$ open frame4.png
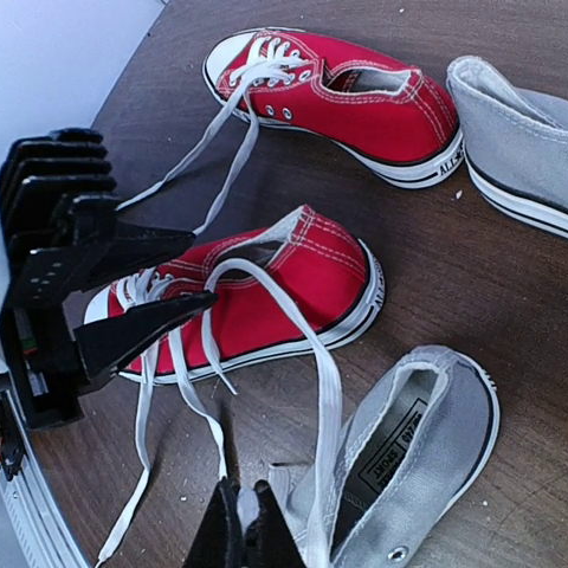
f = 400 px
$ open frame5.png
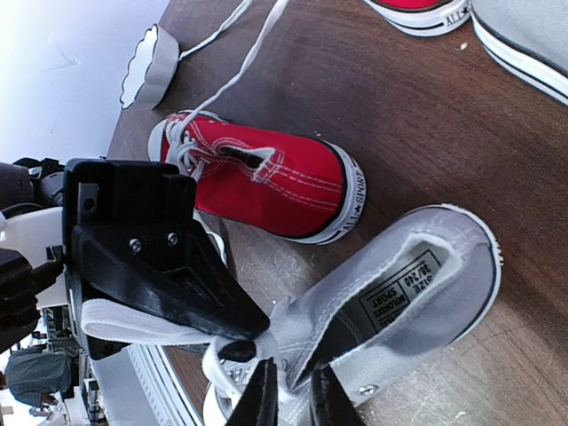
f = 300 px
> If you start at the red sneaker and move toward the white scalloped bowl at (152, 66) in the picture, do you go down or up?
up
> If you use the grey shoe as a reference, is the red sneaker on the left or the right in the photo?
left
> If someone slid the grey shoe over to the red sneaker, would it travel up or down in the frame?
up
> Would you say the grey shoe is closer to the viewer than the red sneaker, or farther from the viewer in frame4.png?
closer
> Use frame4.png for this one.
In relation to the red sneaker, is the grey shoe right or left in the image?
right
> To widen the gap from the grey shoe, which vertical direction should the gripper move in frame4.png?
down
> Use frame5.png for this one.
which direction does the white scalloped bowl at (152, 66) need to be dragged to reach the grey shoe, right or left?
right
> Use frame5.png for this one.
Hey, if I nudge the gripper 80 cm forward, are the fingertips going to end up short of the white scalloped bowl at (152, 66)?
no
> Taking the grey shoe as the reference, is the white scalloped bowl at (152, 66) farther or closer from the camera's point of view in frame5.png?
farther
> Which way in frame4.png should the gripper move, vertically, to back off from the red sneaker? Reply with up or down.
down
